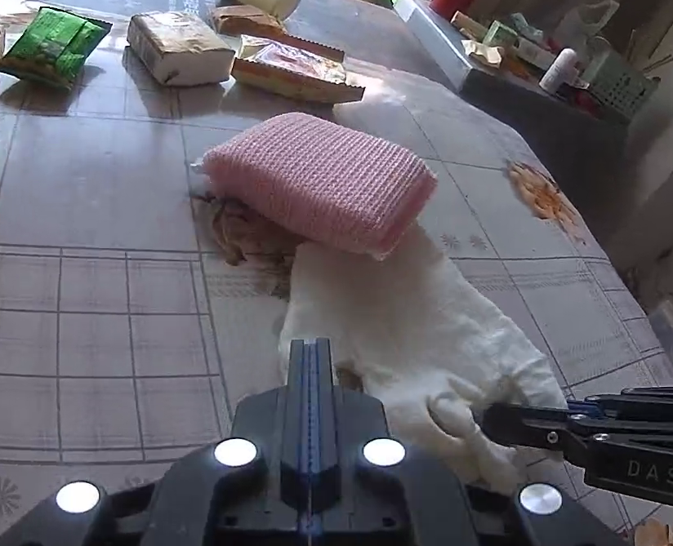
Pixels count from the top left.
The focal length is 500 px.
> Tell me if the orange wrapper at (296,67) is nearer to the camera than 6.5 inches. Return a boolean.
false
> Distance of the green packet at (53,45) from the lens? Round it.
10 inches
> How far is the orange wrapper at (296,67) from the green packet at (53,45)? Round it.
7 inches
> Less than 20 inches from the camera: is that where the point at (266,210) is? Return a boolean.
true
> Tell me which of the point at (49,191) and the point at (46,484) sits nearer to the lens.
the point at (46,484)
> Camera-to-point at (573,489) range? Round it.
9 inches
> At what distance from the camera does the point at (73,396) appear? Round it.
6 inches
